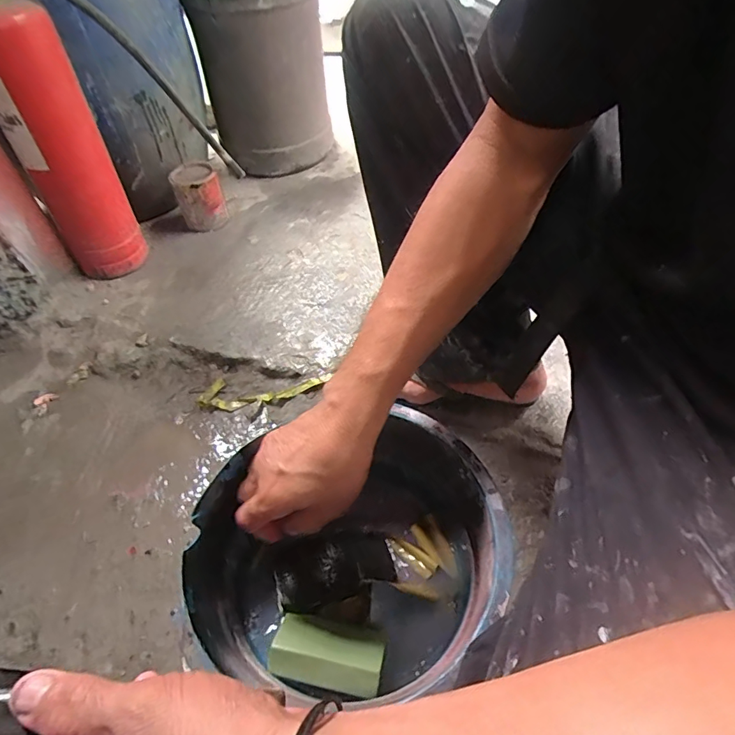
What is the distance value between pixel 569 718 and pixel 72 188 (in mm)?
918

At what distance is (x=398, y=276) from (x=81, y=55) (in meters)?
0.686

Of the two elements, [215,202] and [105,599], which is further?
[215,202]

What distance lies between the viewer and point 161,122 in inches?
34.20

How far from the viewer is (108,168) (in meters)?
0.779

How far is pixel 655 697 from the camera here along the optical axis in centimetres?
17.5

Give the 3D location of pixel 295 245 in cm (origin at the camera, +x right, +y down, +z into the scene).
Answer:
(-14.9, -25.1, 95.4)

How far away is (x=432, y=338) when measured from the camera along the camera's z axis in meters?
0.364

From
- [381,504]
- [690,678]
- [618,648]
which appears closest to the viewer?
[690,678]

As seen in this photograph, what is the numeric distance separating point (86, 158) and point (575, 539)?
33.81 inches

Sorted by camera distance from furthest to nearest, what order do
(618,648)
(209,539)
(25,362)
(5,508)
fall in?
(25,362)
(5,508)
(209,539)
(618,648)

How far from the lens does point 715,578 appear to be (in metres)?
0.240

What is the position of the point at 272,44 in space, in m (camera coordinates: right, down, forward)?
(-0.187, -0.639, 0.920)

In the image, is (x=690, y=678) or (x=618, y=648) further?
(x=618, y=648)

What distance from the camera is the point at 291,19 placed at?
894mm

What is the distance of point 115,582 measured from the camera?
1.882ft

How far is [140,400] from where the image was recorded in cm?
75.1

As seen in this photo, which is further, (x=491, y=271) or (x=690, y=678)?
(x=491, y=271)

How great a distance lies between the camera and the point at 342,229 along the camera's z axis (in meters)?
0.983

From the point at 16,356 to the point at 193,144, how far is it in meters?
0.523

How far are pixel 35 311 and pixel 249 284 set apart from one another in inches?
14.39

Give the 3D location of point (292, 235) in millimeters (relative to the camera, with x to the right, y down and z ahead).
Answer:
(-158, -277, 979)

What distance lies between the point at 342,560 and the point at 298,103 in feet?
3.242
